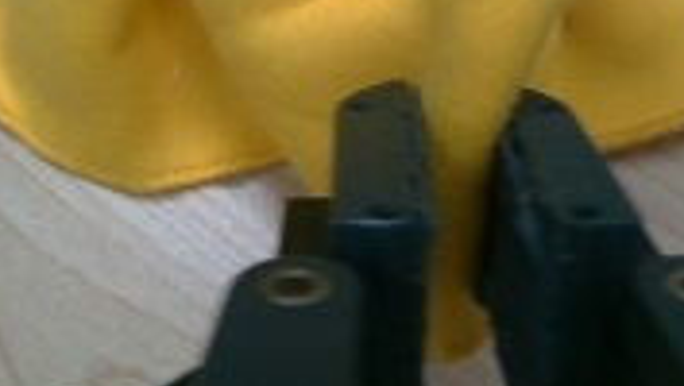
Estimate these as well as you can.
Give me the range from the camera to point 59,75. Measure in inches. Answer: 5.6 in
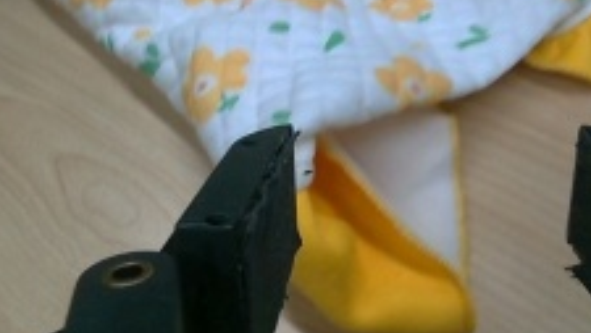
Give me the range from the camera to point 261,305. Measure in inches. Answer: 3.1 in
